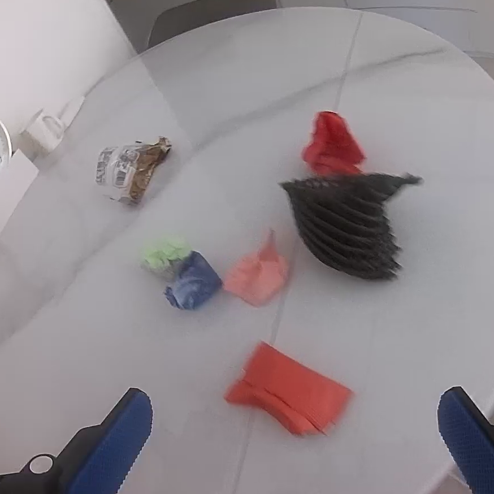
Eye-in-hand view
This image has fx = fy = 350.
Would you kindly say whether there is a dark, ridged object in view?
Yes, there is a dark, ridged object towards the right.
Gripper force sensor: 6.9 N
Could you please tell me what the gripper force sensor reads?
The gripper force sensor reads 6.9 N.
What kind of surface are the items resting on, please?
They are resting on a pale, marble-look tabletop with grey veins.
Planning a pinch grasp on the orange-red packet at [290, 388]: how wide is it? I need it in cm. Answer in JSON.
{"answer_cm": 4.4}
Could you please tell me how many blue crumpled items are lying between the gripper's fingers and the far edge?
Just one.
